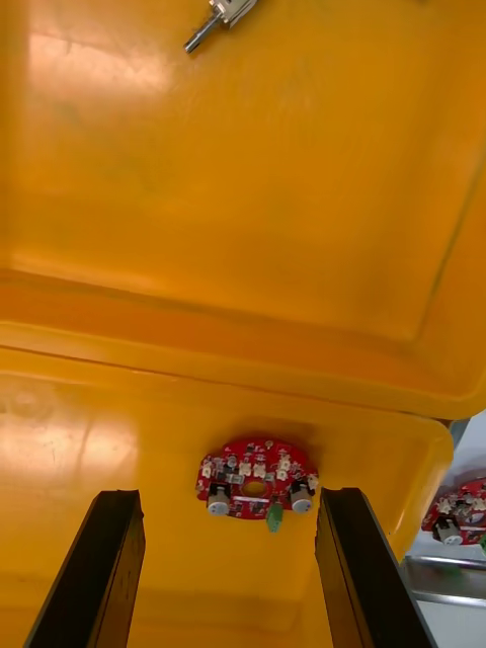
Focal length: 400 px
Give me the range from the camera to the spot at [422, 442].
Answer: 24.0 centimetres
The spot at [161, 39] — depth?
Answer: 21.5 centimetres
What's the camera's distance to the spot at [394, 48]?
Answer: 22.3 centimetres
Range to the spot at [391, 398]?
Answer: 22.2 centimetres
